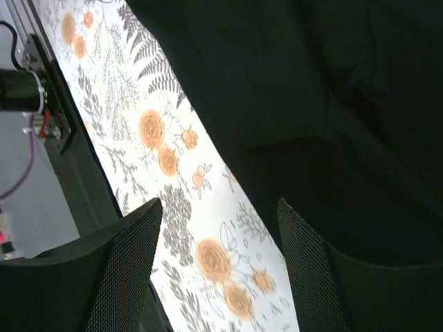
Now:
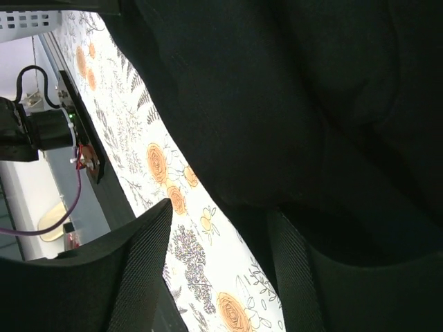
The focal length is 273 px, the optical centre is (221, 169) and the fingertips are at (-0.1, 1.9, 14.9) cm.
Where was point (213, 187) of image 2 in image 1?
[224, 138]
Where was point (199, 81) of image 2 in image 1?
[229, 53]
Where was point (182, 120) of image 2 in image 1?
[203, 84]
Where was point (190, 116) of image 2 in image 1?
[211, 80]
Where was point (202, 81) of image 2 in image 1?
[232, 53]
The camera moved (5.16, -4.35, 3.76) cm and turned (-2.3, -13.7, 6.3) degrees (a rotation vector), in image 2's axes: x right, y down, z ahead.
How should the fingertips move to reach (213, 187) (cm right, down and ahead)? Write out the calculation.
Same point in image 1: (224, 138)
Lens distortion: small
Corrected for the turn = (224, 138) rotated by (2.3, 13.7, -6.3) degrees = (287, 122)
Parallax in x = 287 − 213 = 74 px
Pixels from centre = 287 − 221 = 66 px
Depth = (focal length × move right − pixels from centre × move ahead) ÷ parallax = (273 × 5.16 − 66 × 3.76) ÷ 74 = (1408.68 − 248.16) ÷ 74 = 1160.52 ÷ 74 = 15.7 cm
Right of the camera = (x − centre x) × depth ÷ focal length = (213 − 221) × 15.7 ÷ 273 = -0.5 cm
Down from the camera = (y − centre y) × depth ÷ focal length = (187 − 169) × 15.7 ÷ 273 = 1.0 cm
Offset = (right, down, depth) − fingertips = (-0.5, 1.0, 15.7) − (-0.1, 1.9, 14.9) = (-0.4, -0.9, 0.8) cm
Between the fingers? maybe
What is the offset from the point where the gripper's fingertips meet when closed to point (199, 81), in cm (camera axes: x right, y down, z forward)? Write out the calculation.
Same point in image 1: (229, 53)
Lens distortion: small
Corrected for the turn = (229, 53) rotated by (2.3, 13.7, -6.3) degrees = (282, 32)
Parallax in x = 282 − 199 = 83 px
Pixels from centre = 282 − 221 = 61 px
Depth = (focal length × move right − pixels from centre × move ahead) ÷ parallax = (273 × 5.16 − 61 × 3.76) ÷ 83 = (1408.68 − 229.36) ÷ 83 = 1179.32 ÷ 83 = 14.2 cm
Right of the camera = (x − centre x) × depth ÷ focal length = (199 − 221) × 14.2 ÷ 273 = -1.1 cm
Down from the camera = (y − centre y) × depth ÷ focal length = (81 − 169) × 14.2 ÷ 273 = -4.6 cm
Offset = (right, down, depth) − fingertips = (-1.1, -4.6, 14.2) − (-0.1, 1.9, 14.9) = (-1.0, -6.5, -0.7) cm
Between the fingers? no
